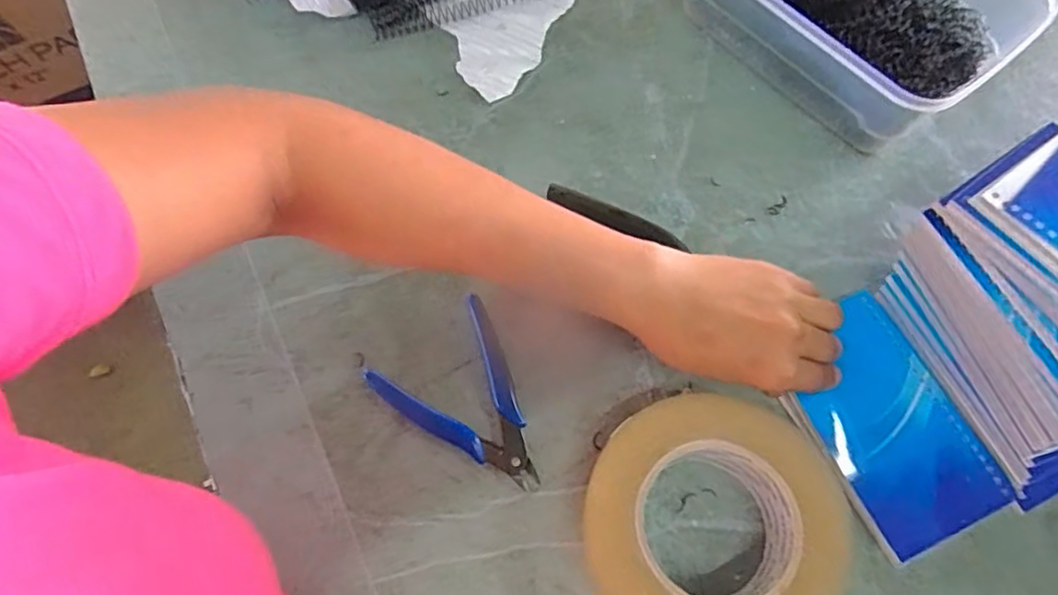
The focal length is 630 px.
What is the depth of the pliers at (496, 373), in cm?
38.5
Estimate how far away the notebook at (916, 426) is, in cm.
36.4
